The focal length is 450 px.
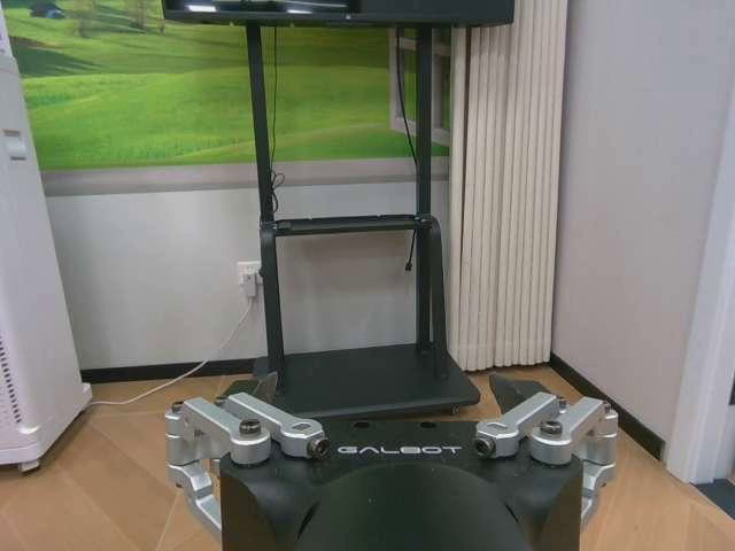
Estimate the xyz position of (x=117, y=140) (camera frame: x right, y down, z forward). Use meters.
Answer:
(-0.782, -0.445, 1.428)

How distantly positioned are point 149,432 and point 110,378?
1.352 feet

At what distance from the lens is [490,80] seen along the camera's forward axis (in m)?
1.385

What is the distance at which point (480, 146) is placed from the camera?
1428 mm

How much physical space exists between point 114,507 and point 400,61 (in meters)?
1.496

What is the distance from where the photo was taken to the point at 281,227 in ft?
4.381

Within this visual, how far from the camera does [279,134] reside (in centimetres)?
148.3

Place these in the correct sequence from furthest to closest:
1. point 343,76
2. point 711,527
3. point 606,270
point 343,76, point 606,270, point 711,527

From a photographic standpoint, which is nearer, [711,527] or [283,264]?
[711,527]

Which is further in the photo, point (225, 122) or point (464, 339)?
point (464, 339)

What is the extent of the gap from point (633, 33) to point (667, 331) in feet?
2.541

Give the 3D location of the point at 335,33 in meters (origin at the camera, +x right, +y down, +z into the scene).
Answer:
(-0.082, -0.781, 1.419)

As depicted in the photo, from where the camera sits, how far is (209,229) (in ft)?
5.044

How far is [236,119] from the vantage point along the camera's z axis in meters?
1.454

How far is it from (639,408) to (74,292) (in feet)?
5.977

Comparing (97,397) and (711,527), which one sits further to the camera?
(97,397)

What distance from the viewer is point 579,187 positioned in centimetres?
143.5

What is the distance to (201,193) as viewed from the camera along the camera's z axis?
150.3cm

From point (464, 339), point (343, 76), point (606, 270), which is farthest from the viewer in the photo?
point (464, 339)

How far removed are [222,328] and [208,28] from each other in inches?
38.99

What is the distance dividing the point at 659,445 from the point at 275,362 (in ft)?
3.513

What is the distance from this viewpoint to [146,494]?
1090 millimetres

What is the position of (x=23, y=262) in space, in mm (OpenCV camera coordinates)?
(-842, -42, 1108)
